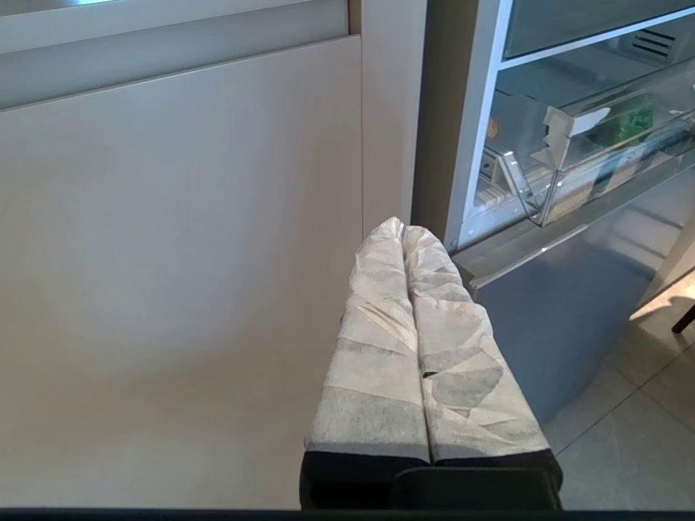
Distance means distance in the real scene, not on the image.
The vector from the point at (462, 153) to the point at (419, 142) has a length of 5.2 cm.
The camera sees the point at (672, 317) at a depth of 152.3 cm.
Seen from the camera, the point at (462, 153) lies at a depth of 49.2 cm.
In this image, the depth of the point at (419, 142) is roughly 51.7 cm.
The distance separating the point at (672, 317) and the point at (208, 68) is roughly 171.9 cm.
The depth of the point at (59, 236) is 33.6 cm.
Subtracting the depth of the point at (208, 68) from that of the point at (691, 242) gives 101.9 cm.
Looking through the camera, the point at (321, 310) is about 53.3 cm away.
